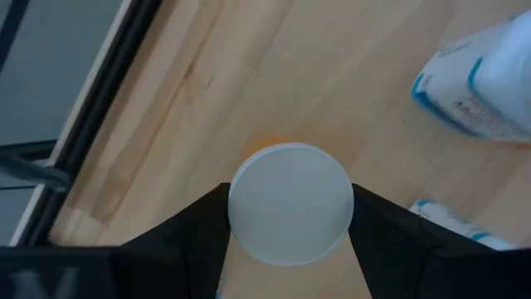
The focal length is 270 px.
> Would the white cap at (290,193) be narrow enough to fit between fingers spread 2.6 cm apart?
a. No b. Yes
a
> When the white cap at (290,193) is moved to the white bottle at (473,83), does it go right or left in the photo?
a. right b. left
a
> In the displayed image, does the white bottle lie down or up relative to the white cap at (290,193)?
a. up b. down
a
